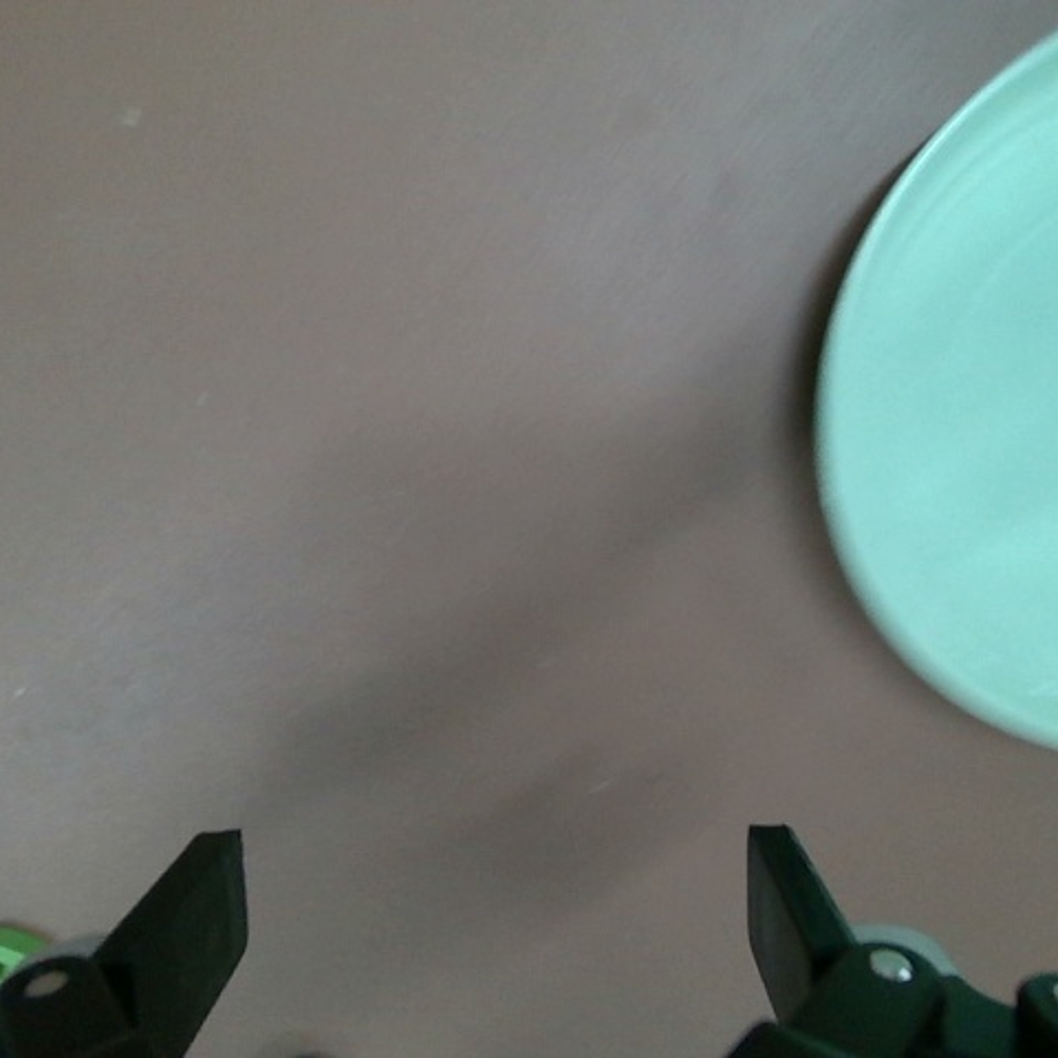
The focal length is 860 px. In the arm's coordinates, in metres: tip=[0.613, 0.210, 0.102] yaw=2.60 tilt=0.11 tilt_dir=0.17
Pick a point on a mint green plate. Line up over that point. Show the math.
Mint green plate: pixel (1034, 417)
Spot straight below the gripper: (541, 660)
Error right in the image ≈ 0.142 m
Error up in the image ≈ 0.075 m
Image right, in the arm's axes = (cos(yaw), sin(yaw)) = (cos(2.60), sin(2.60)) = (-0.857, 0.516)
Image up, in the arm's axes = (-sin(yaw), cos(yaw)) = (-0.516, -0.857)
Move = error right · image right + error up · image up = 0.142 · (-0.857, 0.516) + 0.075 · (-0.516, -0.857) = (-0.160, 0.009) m
New position = tip + move = (0.613, 0.210) + (-0.160, 0.009) = (0.453, 0.219) m
Distance to move = √((-0.160)² + 0.009²) = 0.160 m
Lined up before the move (within 0.02 m)? 0.160 ≥ 0.02, so no
